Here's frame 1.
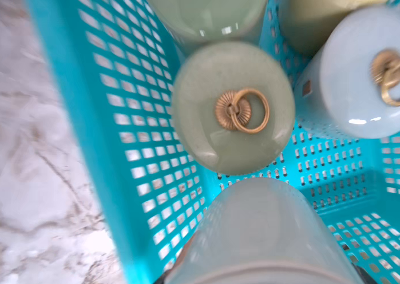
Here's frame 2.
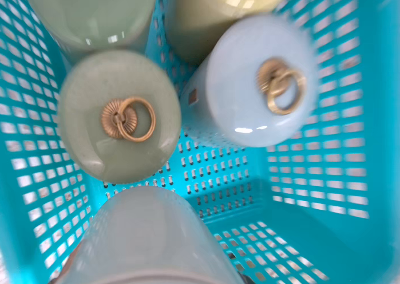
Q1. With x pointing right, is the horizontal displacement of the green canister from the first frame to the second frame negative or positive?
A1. Negative

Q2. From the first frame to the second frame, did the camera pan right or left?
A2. Right

